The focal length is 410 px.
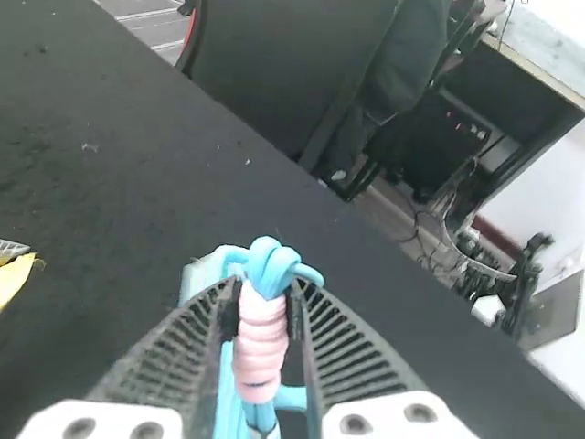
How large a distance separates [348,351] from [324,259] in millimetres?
366

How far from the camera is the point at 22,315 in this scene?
32.5 cm

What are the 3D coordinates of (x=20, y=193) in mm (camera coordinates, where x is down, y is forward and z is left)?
(-24, 379, 256)

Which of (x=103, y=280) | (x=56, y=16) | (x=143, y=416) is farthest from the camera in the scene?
(x=56, y=16)

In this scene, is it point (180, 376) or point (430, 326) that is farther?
point (430, 326)

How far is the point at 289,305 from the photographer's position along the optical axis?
13.0cm

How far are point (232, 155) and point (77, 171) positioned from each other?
0.169 m

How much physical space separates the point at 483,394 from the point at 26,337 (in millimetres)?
436

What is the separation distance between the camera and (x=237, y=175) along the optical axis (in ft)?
1.599

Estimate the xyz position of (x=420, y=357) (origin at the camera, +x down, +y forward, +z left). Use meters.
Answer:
(0.146, 0.438, -0.128)

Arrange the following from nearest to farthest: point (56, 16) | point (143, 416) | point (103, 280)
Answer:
point (143, 416), point (103, 280), point (56, 16)

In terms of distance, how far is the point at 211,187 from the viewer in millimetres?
463

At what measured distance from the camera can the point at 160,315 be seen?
0.364 m

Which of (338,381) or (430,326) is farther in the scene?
(430,326)

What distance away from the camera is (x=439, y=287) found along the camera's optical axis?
502 mm

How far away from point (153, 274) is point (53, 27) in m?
0.350

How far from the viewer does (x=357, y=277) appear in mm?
467

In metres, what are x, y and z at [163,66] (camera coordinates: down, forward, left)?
(-0.200, 0.538, 0.176)

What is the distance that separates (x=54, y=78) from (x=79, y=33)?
0.287ft

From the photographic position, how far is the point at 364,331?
0.353 feet

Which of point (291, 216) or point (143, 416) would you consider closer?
point (143, 416)

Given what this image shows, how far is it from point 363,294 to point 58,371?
0.961 ft

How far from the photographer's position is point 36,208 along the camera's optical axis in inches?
14.84
